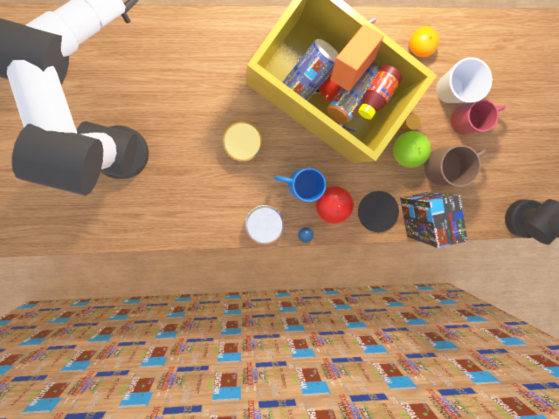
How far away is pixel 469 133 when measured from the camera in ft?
3.278

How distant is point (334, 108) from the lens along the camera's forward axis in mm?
868

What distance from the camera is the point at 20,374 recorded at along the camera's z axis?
1.021 meters

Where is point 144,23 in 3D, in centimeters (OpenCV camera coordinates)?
(-29.0, -40.1, 95.6)

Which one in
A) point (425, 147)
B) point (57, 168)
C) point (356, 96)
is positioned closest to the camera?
point (57, 168)

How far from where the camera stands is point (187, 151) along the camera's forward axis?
984 millimetres

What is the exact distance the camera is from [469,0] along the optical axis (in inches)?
66.79

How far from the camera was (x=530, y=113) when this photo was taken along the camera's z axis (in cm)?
104.5

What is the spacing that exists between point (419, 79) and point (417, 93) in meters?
0.051

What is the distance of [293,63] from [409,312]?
869 mm

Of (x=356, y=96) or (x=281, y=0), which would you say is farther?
(x=281, y=0)

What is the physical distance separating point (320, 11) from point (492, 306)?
109.4cm

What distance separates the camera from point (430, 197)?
0.928 meters

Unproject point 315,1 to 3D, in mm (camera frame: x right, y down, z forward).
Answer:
(70, -404, 861)

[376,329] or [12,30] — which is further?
[376,329]

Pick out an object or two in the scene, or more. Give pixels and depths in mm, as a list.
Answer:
- mug (453, 166): 1034 mm
- coaster (378, 211): 1027 mm
- block (356, 57): 799 mm
- box (434, 218): 874 mm

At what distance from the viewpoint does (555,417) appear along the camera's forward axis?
796mm
